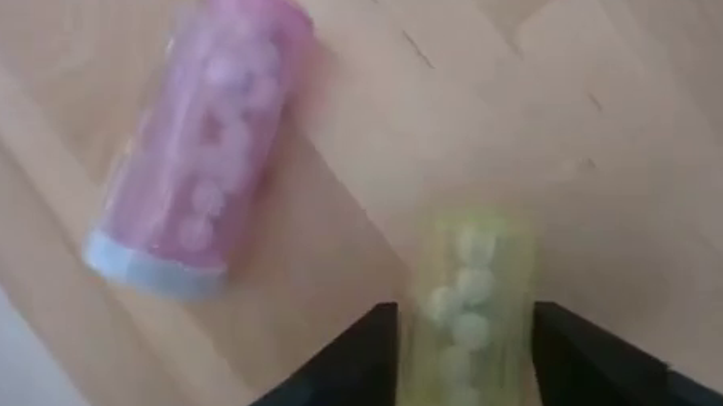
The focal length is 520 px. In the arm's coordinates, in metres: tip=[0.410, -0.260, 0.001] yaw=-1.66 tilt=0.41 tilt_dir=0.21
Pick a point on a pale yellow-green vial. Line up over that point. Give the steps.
Pale yellow-green vial: at (463, 352)
Going straight down, the gripper lands at: (466, 328)
Gap right in the image ≈ 0.000 m
Gap up in the image ≈ -0.002 m
Image right, in the arm's axes = (cos(yaw), sin(yaw)) = (cos(-1.66), sin(-1.66)) = (-0.089, -0.996)
Image up, in the arm's axes = (-sin(yaw), cos(yaw)) = (0.996, -0.089)
Move = gap right × image right + gap up × image up = 0.000 × (-0.089, -0.996) + (-0.002) × (0.996, -0.089) = (-0.002, 0.000) m
Goal = tip + move = (0.410, -0.260) + (-0.002, 0.000) = (0.408, -0.260) m
Length of the move = √((-0.002)² + 0.000²) = 0.002 m
Lined up before moving (within 0.02 m)? 0.002 < 0.02, so yes
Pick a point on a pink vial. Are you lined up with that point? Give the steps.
Pink vial: at (202, 155)
Going straight down, the gripper lands at: (466, 328)
Gap right in the image ≈ -0.045 m
Gap up in the image ≈ 0.033 m
Image right, in the arm's axes = (cos(yaw), sin(yaw)) = (cos(-1.66), sin(-1.66)) = (-0.089, -0.996)
Image up, in the arm's axes = (-sin(yaw), cos(yaw)) = (0.996, -0.089)
Move = gap right × image right + gap up × image up = -0.045 × (-0.089, -0.996) + 0.033 × (0.996, -0.089) = (0.037, 0.042) m
Goal = tip + move = (0.410, -0.260) + (0.037, 0.042) = (0.447, -0.218) m
Length of the move = √(0.037² + 0.042²) = 0.056 m
Lined up (within 0.02 m)? 0.056 ≥ 0.02, so no
